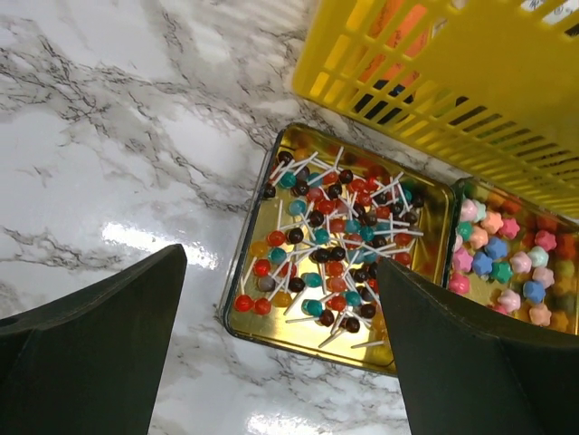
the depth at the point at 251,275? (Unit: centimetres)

I'd say 29.8 cm.

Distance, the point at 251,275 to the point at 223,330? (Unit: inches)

Roughly 2.0 in.

